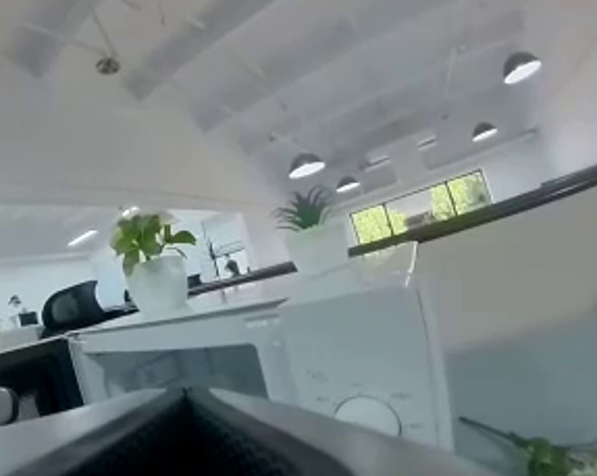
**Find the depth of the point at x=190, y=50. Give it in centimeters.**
307.2 cm

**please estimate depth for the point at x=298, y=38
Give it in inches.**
138.0 in

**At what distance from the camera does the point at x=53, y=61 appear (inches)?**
85.3 in

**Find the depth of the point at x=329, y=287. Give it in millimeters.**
225 mm

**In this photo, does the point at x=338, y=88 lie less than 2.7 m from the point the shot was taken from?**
nope

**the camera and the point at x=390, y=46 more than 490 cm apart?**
nope

